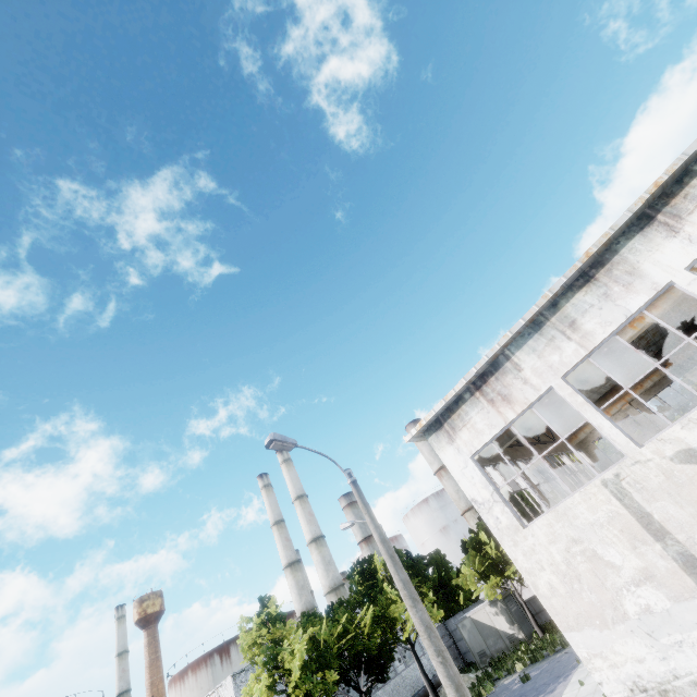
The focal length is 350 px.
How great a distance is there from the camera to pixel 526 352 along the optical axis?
11656 millimetres

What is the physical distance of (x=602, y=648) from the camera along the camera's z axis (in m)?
9.16

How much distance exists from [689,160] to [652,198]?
110 cm

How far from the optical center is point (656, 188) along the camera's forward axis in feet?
31.1

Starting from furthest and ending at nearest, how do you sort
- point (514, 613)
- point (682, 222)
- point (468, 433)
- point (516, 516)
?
point (514, 613), point (468, 433), point (516, 516), point (682, 222)

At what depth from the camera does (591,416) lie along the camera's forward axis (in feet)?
33.1

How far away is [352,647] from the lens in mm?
20000

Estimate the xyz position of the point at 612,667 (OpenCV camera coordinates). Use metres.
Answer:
(6.80, 8.20, 8.97)

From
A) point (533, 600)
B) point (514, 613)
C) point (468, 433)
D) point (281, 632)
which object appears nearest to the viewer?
point (468, 433)

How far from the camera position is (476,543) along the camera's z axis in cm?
2786

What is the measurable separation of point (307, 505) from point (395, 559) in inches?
1774

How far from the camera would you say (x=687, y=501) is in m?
8.46

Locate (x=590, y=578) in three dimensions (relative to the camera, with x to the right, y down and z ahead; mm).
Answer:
(6638, 6310, 9547)

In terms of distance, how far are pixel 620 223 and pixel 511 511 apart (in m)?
9.29

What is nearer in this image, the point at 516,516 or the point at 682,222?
the point at 682,222

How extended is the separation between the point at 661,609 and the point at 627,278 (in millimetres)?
8516

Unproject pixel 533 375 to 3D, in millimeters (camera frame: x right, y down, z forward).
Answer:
(6042, 873, 11406)

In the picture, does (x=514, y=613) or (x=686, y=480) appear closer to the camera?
(x=686, y=480)

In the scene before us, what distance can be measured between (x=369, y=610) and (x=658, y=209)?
2469cm

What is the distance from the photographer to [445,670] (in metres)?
7.59

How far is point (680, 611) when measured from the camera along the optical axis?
8.27m

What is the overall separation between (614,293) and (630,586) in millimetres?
7831
